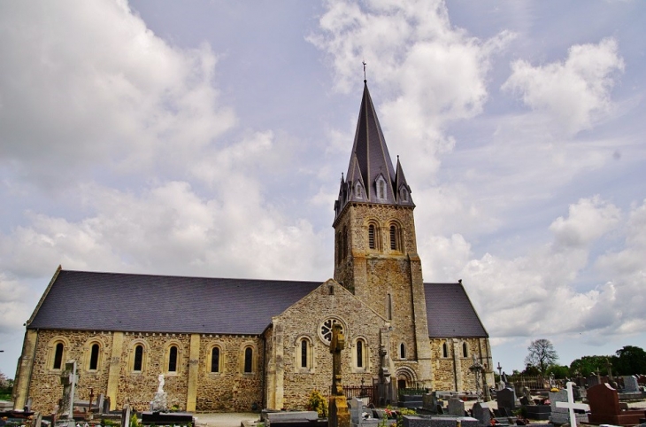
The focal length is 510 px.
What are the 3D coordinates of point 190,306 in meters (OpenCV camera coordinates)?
(-8.79, 6.15, 33.72)

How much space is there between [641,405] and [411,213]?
19312mm

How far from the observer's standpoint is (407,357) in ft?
112

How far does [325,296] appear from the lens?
3006 centimetres

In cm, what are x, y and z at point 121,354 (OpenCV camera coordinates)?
(-1197, 839, 3017)

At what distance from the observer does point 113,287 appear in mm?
34094

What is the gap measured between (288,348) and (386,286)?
31.9ft

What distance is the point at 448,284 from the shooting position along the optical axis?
137 feet

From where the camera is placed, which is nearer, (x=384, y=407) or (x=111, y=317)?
(x=384, y=407)

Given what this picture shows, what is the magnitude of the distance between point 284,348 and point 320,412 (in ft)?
21.8

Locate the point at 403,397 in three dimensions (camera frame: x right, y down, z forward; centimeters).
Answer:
(382, 867, 2395)

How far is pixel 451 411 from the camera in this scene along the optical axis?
18328 mm

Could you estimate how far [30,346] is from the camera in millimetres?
29266

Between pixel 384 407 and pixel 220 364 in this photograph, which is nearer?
pixel 384 407

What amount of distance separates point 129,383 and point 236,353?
637 centimetres

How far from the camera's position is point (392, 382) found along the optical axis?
26.0 meters

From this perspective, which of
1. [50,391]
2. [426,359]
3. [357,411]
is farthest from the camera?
[426,359]

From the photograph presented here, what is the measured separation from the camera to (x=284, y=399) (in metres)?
27.5

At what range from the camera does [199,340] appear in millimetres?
31375

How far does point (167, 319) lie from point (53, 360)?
6667mm

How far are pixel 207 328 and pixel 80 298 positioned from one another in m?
8.47

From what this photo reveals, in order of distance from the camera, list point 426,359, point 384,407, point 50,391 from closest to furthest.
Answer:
point 384,407, point 50,391, point 426,359

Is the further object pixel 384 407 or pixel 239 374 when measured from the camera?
pixel 239 374
